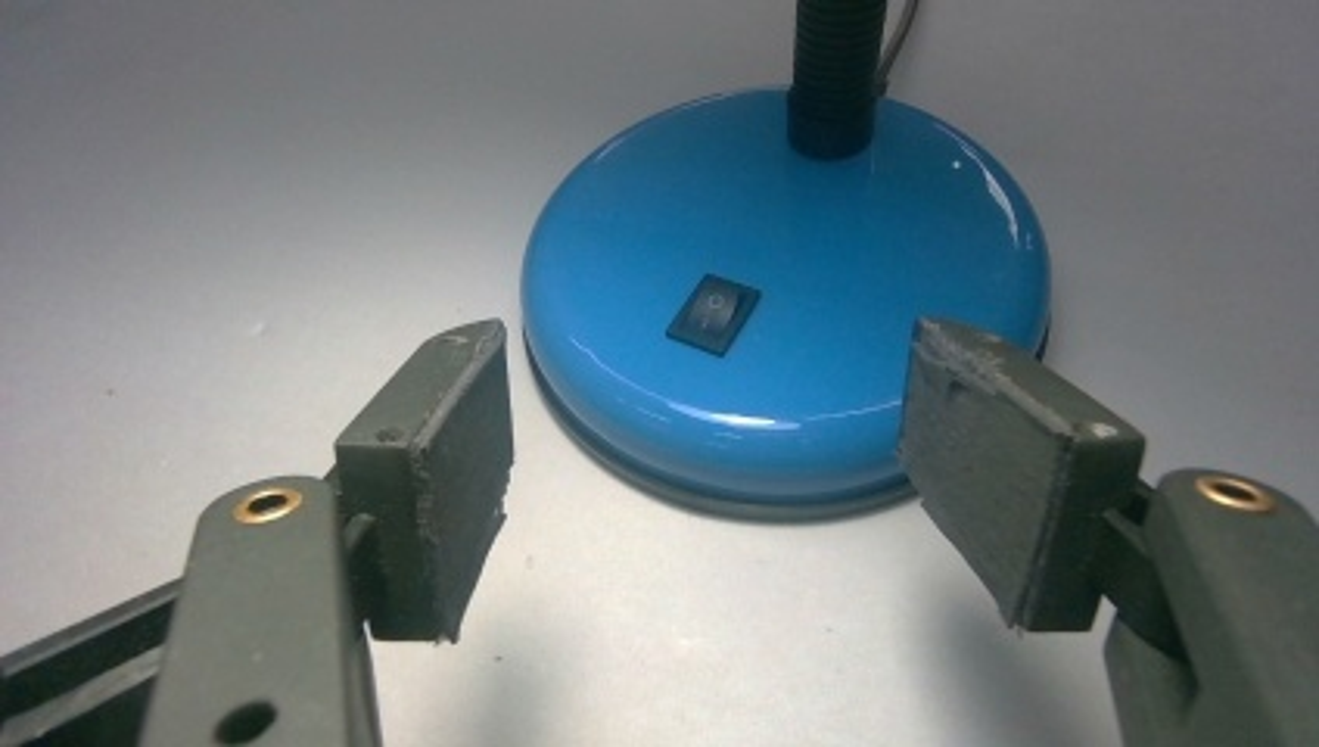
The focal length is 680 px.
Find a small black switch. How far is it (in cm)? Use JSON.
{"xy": [720, 303], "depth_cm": 16.3}
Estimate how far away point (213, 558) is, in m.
0.060
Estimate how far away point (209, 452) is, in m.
0.189
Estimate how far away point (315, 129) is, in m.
0.280
